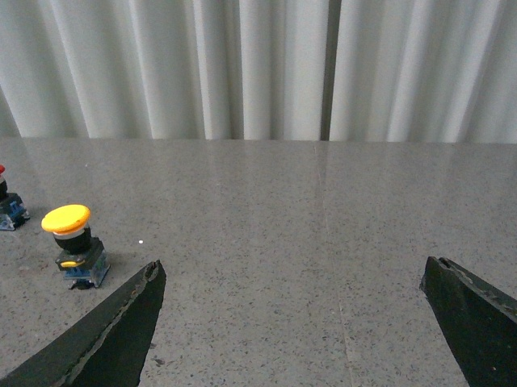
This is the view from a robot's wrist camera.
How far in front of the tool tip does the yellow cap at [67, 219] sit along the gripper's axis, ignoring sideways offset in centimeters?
around 15.5 centimetres

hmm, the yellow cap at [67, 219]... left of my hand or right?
left

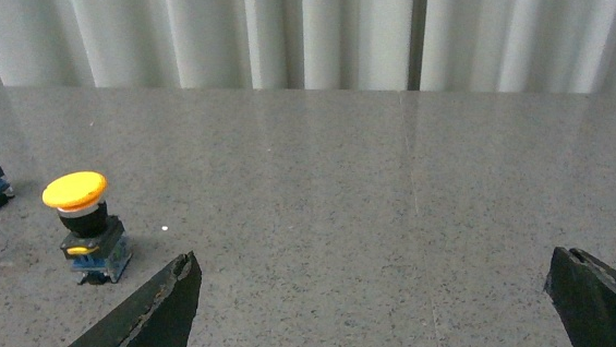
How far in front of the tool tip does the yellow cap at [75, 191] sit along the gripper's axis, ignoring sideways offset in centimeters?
around 15.9 centimetres

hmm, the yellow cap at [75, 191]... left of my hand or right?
left

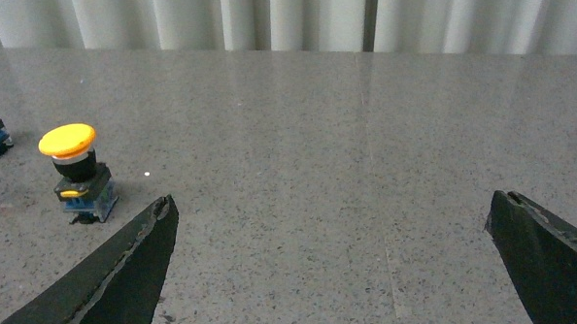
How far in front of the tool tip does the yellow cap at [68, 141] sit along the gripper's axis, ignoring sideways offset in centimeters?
around 16.0 centimetres

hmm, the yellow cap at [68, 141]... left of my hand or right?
left

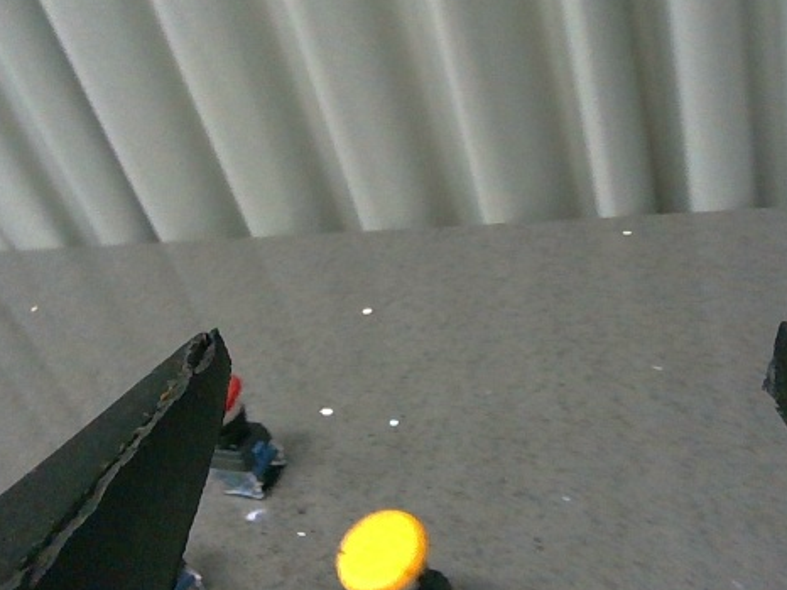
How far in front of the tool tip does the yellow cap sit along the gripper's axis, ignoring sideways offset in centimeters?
around 9.1 centimetres

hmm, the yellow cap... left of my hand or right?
left

